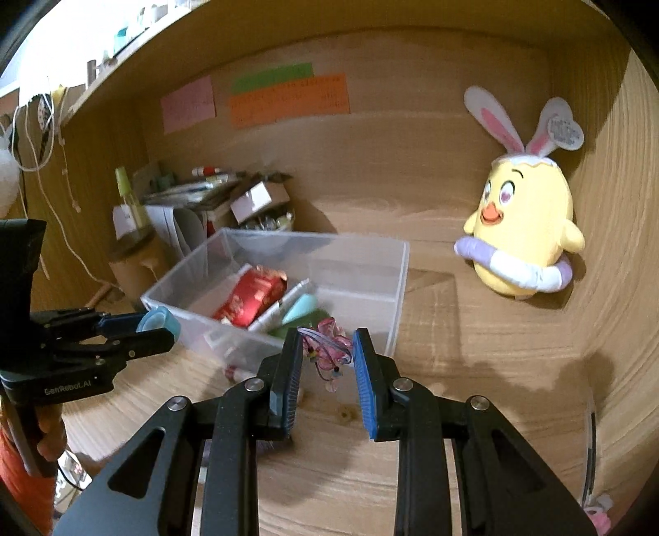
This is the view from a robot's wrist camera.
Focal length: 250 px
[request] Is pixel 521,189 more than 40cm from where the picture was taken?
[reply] no
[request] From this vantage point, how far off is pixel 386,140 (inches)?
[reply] It's roughly 13.0in from the lens.
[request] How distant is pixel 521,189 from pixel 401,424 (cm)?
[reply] roughly 26.7cm
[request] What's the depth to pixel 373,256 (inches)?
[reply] I'd say 11.2in.
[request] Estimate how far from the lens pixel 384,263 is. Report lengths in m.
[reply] Estimated at 0.285m.
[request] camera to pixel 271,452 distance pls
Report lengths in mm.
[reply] Roughly 166mm.
